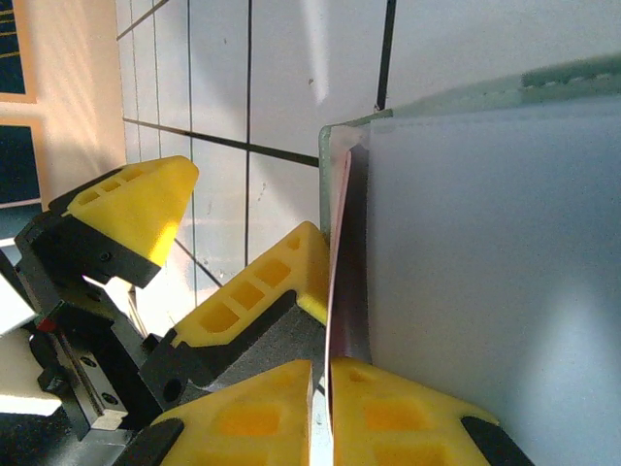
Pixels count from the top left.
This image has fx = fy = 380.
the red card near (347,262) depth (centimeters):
11.7
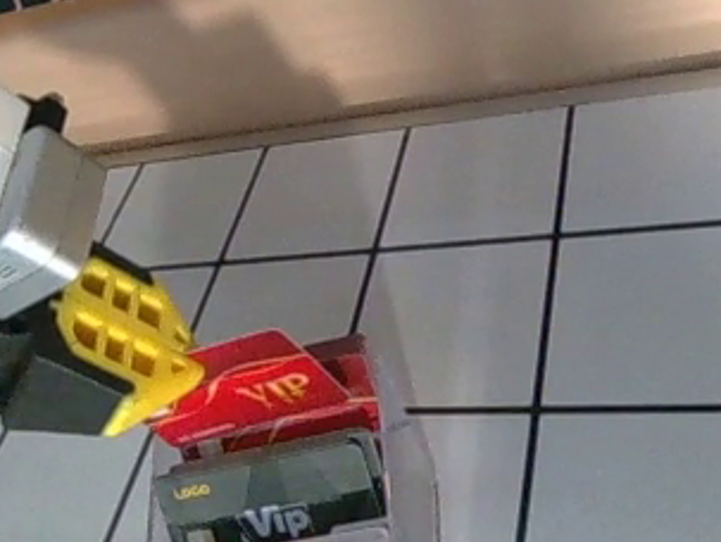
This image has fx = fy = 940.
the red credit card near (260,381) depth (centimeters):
35.9
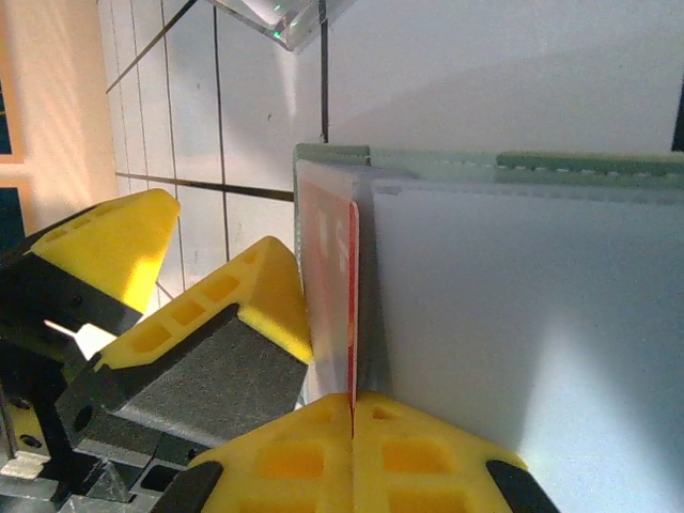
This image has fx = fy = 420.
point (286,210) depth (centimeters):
17.0
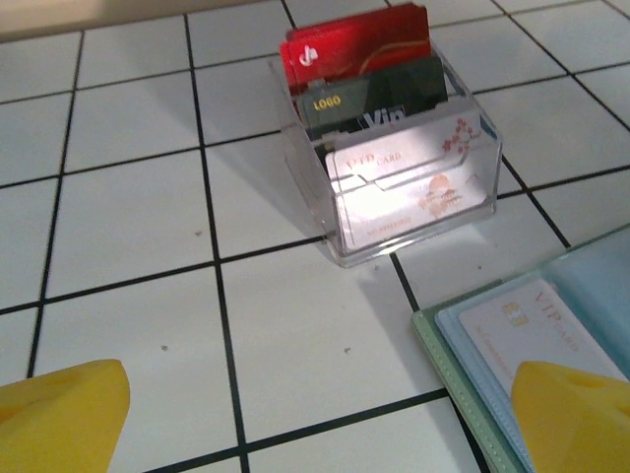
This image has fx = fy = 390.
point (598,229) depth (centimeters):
23.0
